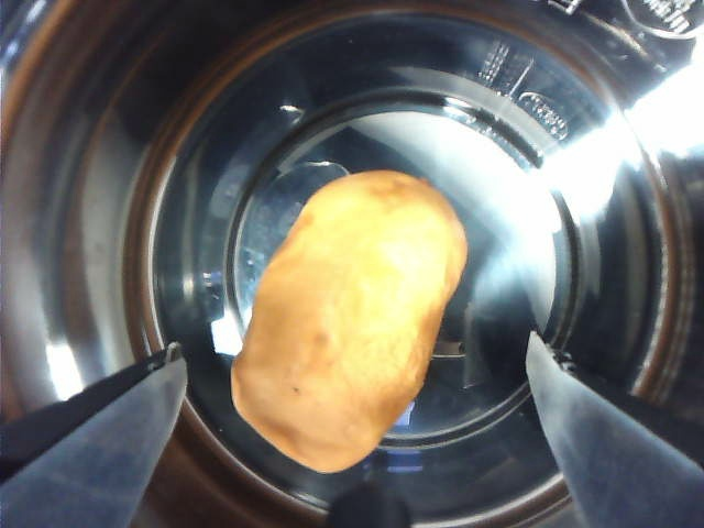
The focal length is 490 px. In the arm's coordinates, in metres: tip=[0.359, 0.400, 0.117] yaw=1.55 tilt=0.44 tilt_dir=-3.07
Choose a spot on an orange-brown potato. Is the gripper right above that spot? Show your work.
Orange-brown potato: pixel (353, 318)
Where the gripper would land: (360, 358)
Error right in the picture ~ -0.001 m
Error up in the picture ~ 0.011 m
Picture right, in the arm's axes = (cos(yaw), sin(yaw)) = (cos(1.55), sin(1.55)) = (0.021, 1.000)
Picture up, in the arm's axes = (-sin(yaw), cos(yaw)) = (-1.000, 0.021)
Move = error right * picture right + error up * picture up = -0.001 * (0.021, 1.000) + 0.011 * (-1.000, 0.021) = (-0.011, -0.001) m
Target = tip + move = (0.359, 0.400) + (-0.011, -0.001) = (0.348, 0.399) m
Distance to move = sqrt((-0.011)**2 + (-0.001)**2) = 0.011 m
Lined up (within 0.02 m)? 0.011 < 0.02, so yes
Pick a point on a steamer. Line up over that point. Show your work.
Steamer: pixel (99, 220)
Where the gripper would land: (360, 358)
Error right in the picture ~ -0.087 m
Error up in the picture ~ 0.041 m
Picture right, in the arm's axes = (cos(yaw), sin(yaw)) = (cos(1.55), sin(1.55)) = (0.021, 1.000)
Picture up, in the arm's axes = (-sin(yaw), cos(yaw)) = (-1.000, 0.021)
Move = error right * picture right + error up * picture up = -0.087 * (0.021, 1.000) + 0.041 * (-1.000, 0.021) = (-0.043, -0.086) m
Target = tip + move = (0.359, 0.400) + (-0.043, -0.086) = (0.316, 0.314) m
Distance to move = sqrt((-0.043)**2 + (-0.086)**2) = 0.096 m
Lined up before the move (within 0.02 m)? 0.096 >= 0.02, so no
